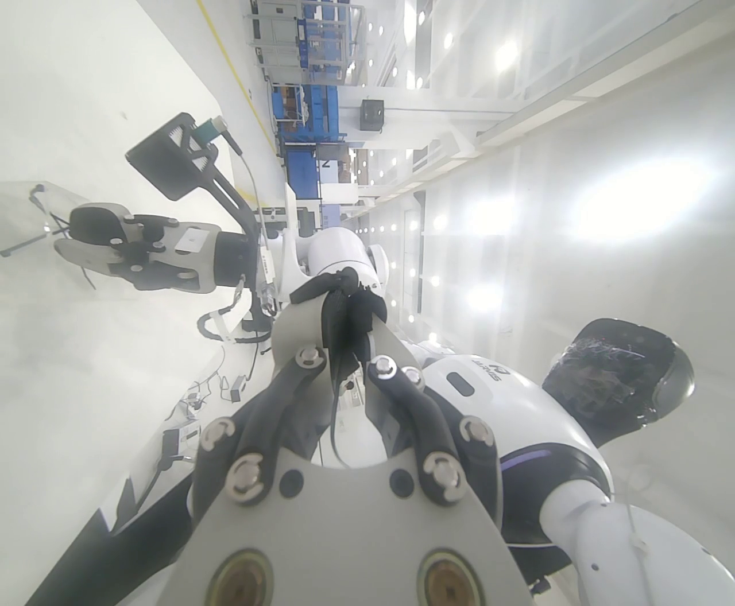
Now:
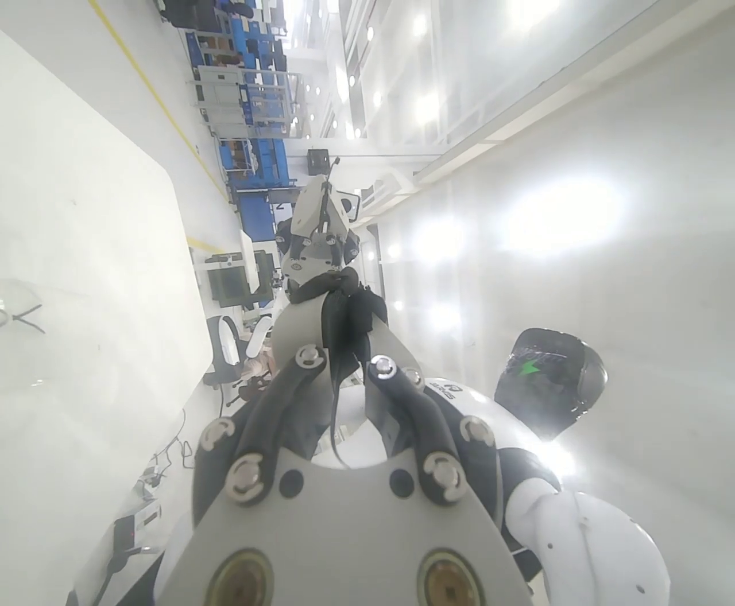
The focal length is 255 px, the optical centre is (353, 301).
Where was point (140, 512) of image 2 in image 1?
[184, 428]
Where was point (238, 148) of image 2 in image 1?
[290, 95]
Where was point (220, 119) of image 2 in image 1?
[275, 60]
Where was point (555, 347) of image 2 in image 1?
[633, 343]
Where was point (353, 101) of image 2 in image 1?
[419, 44]
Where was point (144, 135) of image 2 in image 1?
[200, 74]
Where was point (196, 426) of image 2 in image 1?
[232, 367]
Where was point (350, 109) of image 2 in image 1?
[415, 53]
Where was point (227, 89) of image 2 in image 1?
[285, 25]
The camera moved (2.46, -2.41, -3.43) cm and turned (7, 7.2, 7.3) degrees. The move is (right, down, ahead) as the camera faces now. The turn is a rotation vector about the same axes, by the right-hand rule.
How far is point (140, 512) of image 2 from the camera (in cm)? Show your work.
Match in image 1: (184, 428)
Lens distortion: small
Without the rotation = (184, 428) rotated by (-7, -7.2, -7.3) degrees = (140, 513)
Disparity in y = 513 - 512 = 1 px, too small to triangulate
Depth by eye ≈ 129.5 cm
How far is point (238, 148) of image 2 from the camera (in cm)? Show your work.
Match in image 1: (290, 95)
Lens distortion: small
Without the rotation = (290, 95) rotated by (-7, -7.2, -7.3) degrees = (239, 145)
Disparity in y = 145 - 148 = -3 px, too small to triangulate
Depth by eye ≈ 511.8 cm
